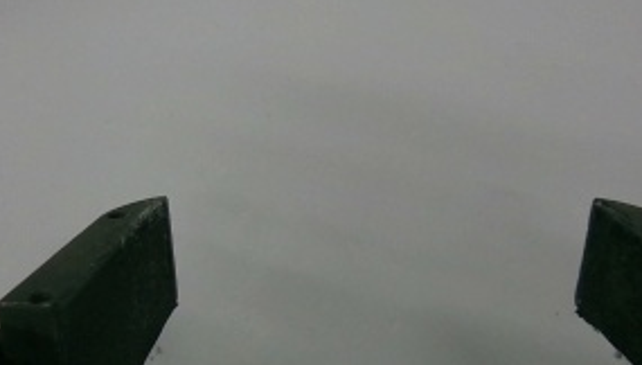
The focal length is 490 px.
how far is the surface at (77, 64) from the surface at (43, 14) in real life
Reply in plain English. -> Roughly 3.1 cm.
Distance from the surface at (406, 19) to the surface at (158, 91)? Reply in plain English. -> That's roughly 9.5 cm.
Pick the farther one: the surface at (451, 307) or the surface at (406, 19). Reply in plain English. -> Farther: the surface at (406, 19)
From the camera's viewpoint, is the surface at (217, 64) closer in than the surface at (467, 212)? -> No.
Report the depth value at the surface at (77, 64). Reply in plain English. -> Roughly 16.7 cm.
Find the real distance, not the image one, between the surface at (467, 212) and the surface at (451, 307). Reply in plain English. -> About 2.9 cm, straight-line.
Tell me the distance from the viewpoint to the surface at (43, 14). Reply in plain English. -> It's 18.0 cm away.
